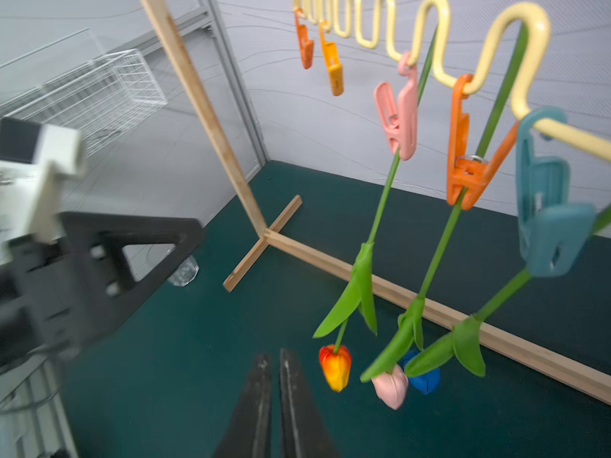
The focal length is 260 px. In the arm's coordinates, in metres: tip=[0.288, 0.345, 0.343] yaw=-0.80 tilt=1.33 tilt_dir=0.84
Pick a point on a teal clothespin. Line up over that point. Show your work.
Teal clothespin: at (556, 223)
Where the gripper would land: below the image
Error right in the image ≈ 0.120 m
Error up in the image ≈ 0.046 m
Image right, in the arm's axes = (cos(yaw), sin(yaw)) = (cos(-0.80), sin(-0.80)) = (0.697, -0.717)
Image up, in the arm's axes = (-sin(yaw), cos(yaw)) = (0.717, 0.697)
Move = error right * image right + error up * image up = 0.120 * (0.697, -0.717) + 0.046 * (0.717, 0.697) = (0.117, -0.054) m
New position = tip + move = (0.288, 0.345) + (0.117, -0.054) = (0.405, 0.291) m
Length of the move = sqrt(0.117^2 + (-0.054)^2) = 0.129 m
Lined up before moving (within 0.02 m)? 0.129 >= 0.02, so no
